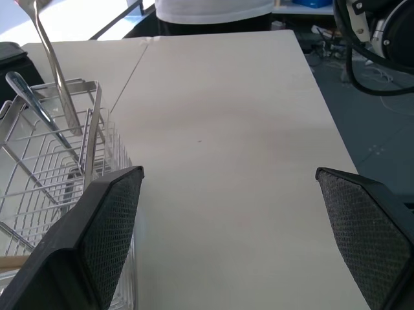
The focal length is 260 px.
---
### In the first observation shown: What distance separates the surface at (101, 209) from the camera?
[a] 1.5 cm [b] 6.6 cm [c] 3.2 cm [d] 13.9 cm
[b] 6.6 cm

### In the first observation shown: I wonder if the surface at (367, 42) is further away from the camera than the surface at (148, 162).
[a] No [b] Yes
[a] No

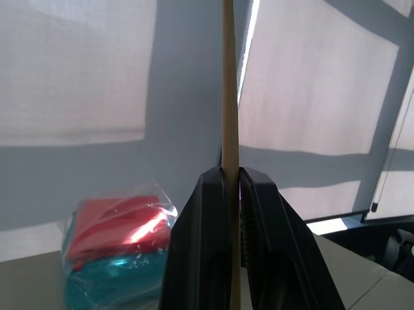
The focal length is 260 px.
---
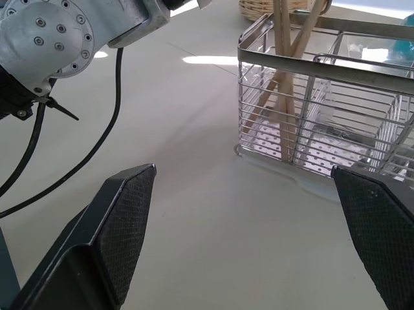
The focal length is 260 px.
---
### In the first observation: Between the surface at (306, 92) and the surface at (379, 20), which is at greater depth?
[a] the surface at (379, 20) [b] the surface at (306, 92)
[b] the surface at (306, 92)

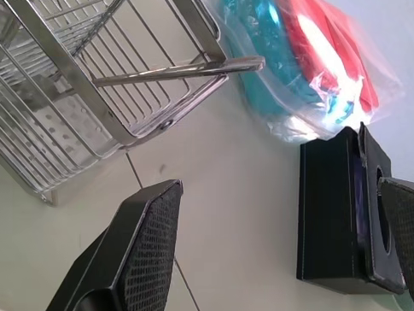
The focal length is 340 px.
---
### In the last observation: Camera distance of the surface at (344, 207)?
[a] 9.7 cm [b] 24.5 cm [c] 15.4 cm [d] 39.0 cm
[d] 39.0 cm

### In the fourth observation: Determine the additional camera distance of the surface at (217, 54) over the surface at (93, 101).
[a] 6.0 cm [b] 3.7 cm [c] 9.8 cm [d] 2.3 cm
[b] 3.7 cm

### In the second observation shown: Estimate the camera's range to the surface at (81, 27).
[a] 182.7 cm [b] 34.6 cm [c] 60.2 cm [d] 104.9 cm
[c] 60.2 cm

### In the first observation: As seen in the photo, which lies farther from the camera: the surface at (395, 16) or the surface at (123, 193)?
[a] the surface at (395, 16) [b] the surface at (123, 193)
[a] the surface at (395, 16)

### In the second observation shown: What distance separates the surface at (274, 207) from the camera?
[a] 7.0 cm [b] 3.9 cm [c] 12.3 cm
[a] 7.0 cm

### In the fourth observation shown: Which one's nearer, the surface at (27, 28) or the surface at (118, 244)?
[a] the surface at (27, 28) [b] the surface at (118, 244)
[b] the surface at (118, 244)

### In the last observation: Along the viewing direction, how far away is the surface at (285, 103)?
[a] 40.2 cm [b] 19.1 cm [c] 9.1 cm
[a] 40.2 cm

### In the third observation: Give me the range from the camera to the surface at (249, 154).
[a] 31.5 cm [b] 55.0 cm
[a] 31.5 cm

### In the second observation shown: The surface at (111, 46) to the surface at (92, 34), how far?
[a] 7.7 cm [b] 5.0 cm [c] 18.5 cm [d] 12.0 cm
[b] 5.0 cm

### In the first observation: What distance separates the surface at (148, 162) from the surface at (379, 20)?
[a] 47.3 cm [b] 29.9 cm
[b] 29.9 cm

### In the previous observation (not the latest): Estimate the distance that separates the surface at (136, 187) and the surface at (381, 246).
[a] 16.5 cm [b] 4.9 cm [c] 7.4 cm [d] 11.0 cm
[c] 7.4 cm

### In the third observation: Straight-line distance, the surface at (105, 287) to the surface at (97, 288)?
0.2 cm

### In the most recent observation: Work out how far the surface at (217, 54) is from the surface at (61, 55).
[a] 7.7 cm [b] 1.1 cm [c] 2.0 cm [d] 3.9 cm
[a] 7.7 cm

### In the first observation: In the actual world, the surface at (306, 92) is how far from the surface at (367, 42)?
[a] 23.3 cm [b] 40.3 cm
[a] 23.3 cm

